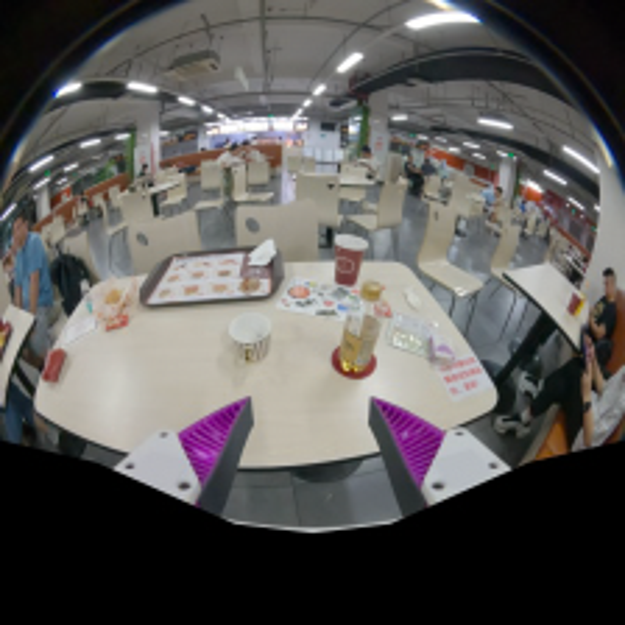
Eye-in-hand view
1. Say which is more distant from the camera: the point at (110, 283) or the point at (160, 366).
the point at (110, 283)
2. How far into the scene is the worktop at (168, 378), counting from the camera? Roughly is fine. Say it as you would aloud.
forty centimetres
3. What is the Euclidean distance between the point at (269, 400) and the point at (113, 369)? Roughly is fine. Say it as you would aloud.
thirty-seven centimetres
4. If you stretched a string from the point at (160, 152) straight to the upright bottle at (358, 341), how long would it be? Roughly is fine. Say it as you would aloud.
eight hundred nine centimetres
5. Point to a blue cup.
not found
